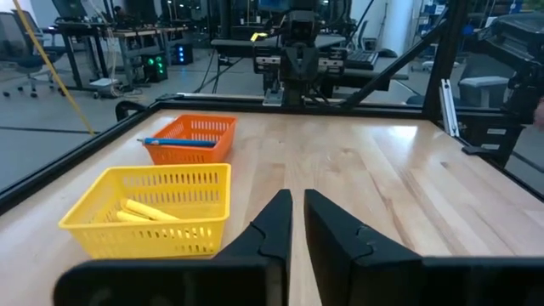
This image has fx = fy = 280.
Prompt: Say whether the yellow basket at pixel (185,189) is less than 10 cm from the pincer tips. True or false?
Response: False.

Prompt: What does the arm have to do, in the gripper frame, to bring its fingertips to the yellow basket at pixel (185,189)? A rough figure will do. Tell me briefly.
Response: Move 13 cm left, 11 cm down and 22 cm forward.

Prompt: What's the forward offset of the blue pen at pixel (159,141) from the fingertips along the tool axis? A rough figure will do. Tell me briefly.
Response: Around 29 cm forward.

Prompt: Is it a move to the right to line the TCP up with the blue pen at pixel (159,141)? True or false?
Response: False.

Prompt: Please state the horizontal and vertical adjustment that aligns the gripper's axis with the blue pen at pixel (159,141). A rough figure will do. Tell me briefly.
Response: Move the gripper 18 cm left and 6 cm down.

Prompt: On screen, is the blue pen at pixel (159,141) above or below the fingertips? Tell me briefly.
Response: The blue pen at pixel (159,141) appears above the fingertips in the image.

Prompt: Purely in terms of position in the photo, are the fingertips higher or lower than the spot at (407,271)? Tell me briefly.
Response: The fingertips are higher in the photo.

